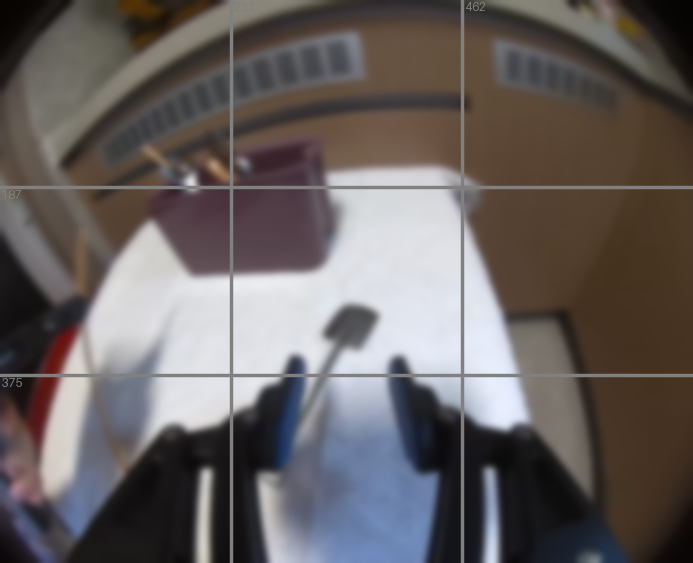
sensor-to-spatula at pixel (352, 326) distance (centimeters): 20.0
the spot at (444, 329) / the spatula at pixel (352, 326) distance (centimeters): 6.9
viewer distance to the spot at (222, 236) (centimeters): 22.8
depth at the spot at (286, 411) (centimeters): 7.9
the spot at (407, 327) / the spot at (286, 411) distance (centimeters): 13.1
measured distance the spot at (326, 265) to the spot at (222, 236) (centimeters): 10.4
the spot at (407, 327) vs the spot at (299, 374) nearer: spot at (299, 374)
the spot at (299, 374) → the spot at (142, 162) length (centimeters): 57.6
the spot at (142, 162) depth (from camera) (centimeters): 38.3
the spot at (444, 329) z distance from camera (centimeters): 18.5
